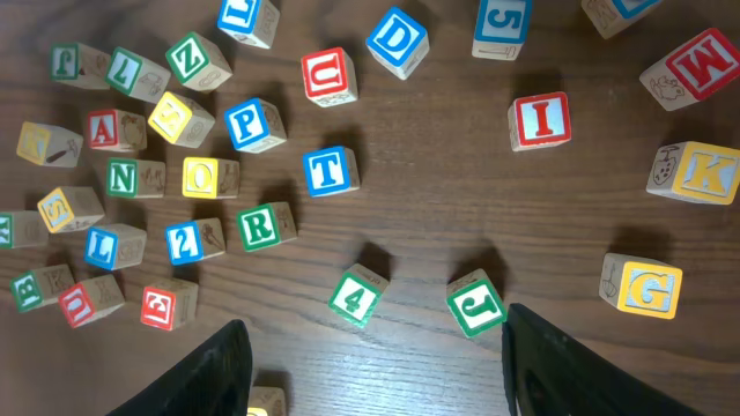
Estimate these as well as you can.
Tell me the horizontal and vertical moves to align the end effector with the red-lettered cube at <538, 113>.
103 mm right and 28 mm up.
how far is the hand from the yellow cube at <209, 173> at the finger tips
225 mm.
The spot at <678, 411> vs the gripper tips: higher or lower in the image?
Lower.
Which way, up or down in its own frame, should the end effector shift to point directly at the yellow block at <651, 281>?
Down.
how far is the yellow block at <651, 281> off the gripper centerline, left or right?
165 mm right.
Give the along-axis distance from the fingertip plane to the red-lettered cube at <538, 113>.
158 mm.
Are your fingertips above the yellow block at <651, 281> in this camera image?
No.
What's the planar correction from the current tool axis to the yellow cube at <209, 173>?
118 mm left and 22 mm down.
